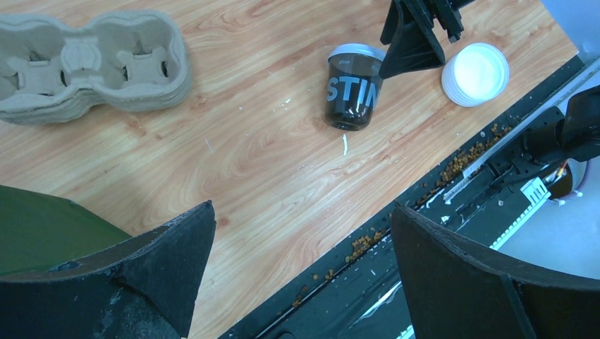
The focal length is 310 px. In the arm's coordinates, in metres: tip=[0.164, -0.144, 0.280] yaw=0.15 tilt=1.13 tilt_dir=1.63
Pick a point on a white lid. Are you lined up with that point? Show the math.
White lid: pixel (355, 49)
Where the gripper would land if lowered straight down: (263, 230)
Error right in the picture ≈ 0.105 m
Error up in the picture ≈ 0.230 m
Picture right, in the arm's axes = (cos(yaw), sin(yaw)) = (cos(0.15), sin(0.15)) = (0.989, 0.149)
Picture up, in the arm's axes = (-sin(yaw), cos(yaw)) = (-0.149, 0.989)
Move = error right × picture right + error up × picture up = 0.105 × (0.989, 0.149) + 0.230 × (-0.149, 0.989) = (0.070, 0.243) m
Target = tip + move = (0.164, -0.144) + (0.070, 0.243) = (0.234, 0.099) m
Length of the move = √(0.070² + 0.243²) = 0.253 m
Lined up (within 0.02 m)? 0.253 ≥ 0.02, so no
